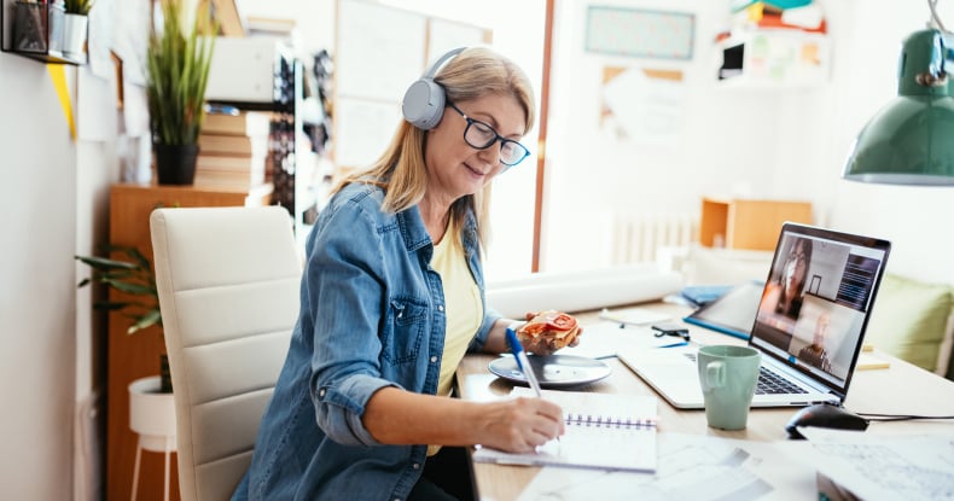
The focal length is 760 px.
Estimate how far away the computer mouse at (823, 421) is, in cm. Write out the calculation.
Endpoints: (785, 430), (867, 419)
Actual span ≈ 11.0 cm
Span in the image = sqrt((867 - 785)^2 + (430 - 419)^2) = 83 px
Depth = focal length * actual span / span in the image = 760 * 11.0 / 83 = 100.7 cm
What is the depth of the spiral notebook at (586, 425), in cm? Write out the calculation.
Endpoints: (476, 448), (656, 459)
Actual span ≈ 23.4 cm
Span in the image = sqrt((656 - 476)^2 + (459 - 448)^2) = 180 px
Depth = focal length * actual span / span in the image = 760 * 23.4 / 180 = 98.8 cm
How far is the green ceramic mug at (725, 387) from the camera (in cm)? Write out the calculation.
Endpoints: (729, 344), (729, 431)
Actual span ≈ 11.6 cm
Span in the image = 431 - 344 = 87 px
Depth = focal length * actual span / span in the image = 760 * 11.6 / 87 = 101.3 cm
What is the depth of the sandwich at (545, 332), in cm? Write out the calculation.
Endpoints: (518, 337), (580, 326)
Actual span ≈ 11.3 cm
Span in the image = sqrt((580 - 518)^2 + (337 - 326)^2) = 63 px
Depth = focal length * actual span / span in the image = 760 * 11.3 / 63 = 136.3 cm
